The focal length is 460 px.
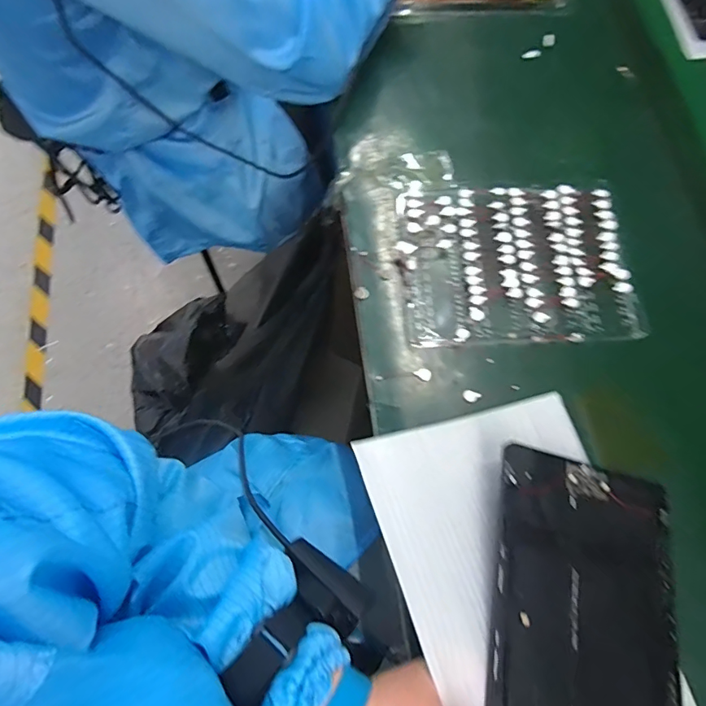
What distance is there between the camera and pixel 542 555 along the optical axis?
1.080ft

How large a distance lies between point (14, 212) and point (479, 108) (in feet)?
4.350

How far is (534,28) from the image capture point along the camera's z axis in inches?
21.29

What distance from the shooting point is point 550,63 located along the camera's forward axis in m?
0.525

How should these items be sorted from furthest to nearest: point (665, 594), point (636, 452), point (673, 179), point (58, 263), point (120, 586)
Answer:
point (58, 263) > point (673, 179) > point (636, 452) > point (665, 594) > point (120, 586)

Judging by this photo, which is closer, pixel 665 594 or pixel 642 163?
pixel 665 594

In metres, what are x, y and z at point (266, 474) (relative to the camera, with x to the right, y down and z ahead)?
(-0.093, 0.131, 0.495)

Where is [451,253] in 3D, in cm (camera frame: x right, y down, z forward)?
(9.5, -9.6, 44.2)

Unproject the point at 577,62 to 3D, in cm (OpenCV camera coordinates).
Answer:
(25.5, -33.1, 52.3)

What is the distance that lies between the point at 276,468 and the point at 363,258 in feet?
0.806

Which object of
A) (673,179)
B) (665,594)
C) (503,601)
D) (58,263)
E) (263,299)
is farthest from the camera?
(58,263)

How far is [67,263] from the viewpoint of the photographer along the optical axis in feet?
3.994

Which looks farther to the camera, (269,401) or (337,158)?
(269,401)

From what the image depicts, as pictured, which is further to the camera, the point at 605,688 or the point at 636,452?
the point at 636,452

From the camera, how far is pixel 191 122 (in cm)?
62.2

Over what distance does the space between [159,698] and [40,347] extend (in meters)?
1.194

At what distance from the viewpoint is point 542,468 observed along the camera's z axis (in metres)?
0.348

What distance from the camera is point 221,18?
415 mm

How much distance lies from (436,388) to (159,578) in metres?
0.255

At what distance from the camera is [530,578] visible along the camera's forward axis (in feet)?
1.054

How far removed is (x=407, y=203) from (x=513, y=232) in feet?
0.352

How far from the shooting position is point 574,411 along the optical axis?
0.405m

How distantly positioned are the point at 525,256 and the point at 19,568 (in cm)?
42.9
